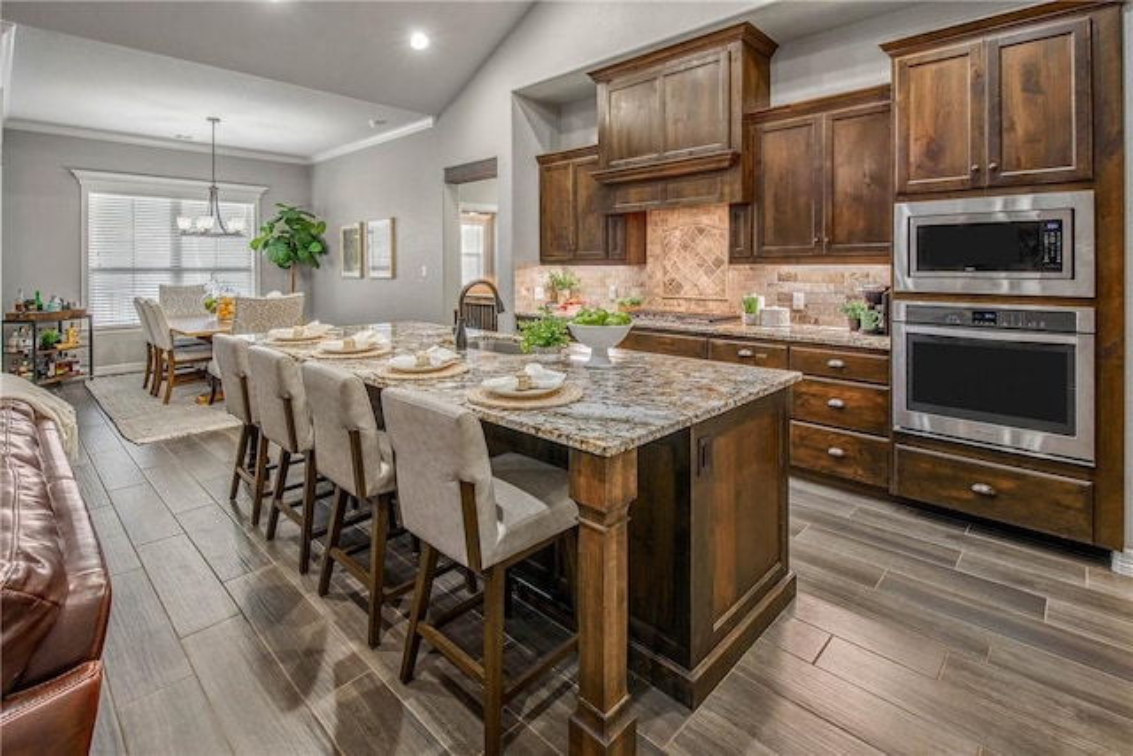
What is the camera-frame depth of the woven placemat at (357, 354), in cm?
289.8
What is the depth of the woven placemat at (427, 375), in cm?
244.1
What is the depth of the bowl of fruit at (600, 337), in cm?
247.5
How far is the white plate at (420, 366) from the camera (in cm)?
244.7
